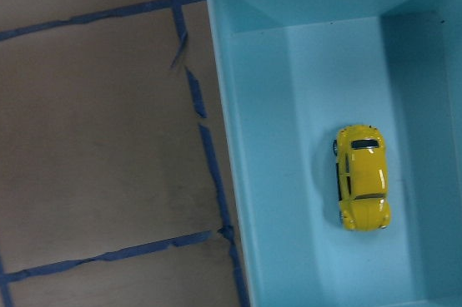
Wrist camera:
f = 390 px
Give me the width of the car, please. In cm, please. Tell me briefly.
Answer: Maybe 4.7cm.
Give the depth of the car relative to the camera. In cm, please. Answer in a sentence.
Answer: The car sits about 36.0cm away.
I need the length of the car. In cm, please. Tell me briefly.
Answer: 10.4cm.
